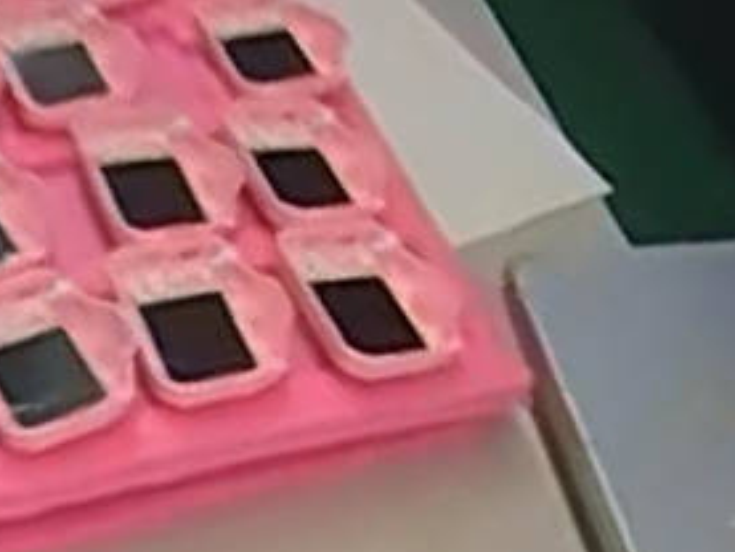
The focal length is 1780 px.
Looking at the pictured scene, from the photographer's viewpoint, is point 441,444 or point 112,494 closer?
point 112,494

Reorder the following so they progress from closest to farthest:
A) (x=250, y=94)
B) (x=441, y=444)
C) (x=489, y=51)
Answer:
(x=441, y=444) < (x=250, y=94) < (x=489, y=51)

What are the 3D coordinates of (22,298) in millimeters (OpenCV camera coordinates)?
(-131, 9, 681)

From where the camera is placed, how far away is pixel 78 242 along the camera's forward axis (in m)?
0.725

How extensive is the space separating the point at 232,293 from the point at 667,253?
0.200 m

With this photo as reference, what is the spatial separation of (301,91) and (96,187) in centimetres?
10.6

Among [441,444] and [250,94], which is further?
[250,94]

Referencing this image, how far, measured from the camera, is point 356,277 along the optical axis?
0.718 metres

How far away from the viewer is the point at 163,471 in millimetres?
651

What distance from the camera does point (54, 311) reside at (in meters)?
0.681

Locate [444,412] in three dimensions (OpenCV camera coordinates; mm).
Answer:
(29, 51, 663)

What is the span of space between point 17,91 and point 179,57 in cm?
8.9

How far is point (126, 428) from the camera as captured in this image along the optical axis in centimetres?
64.7

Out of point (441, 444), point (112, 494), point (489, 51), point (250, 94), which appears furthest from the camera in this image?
point (489, 51)

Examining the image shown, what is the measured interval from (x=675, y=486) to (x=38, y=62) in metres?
0.365

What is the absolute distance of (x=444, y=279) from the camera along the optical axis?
72.5cm

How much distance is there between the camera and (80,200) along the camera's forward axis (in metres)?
0.738

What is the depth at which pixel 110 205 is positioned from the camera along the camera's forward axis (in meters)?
0.732

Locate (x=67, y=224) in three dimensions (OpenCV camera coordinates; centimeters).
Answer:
(-12.2, -2.1, 73.0)

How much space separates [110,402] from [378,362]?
0.102 metres

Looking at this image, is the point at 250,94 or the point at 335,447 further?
the point at 250,94

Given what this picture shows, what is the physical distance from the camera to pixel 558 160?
33.16 inches

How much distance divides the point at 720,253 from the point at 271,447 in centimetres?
23.0
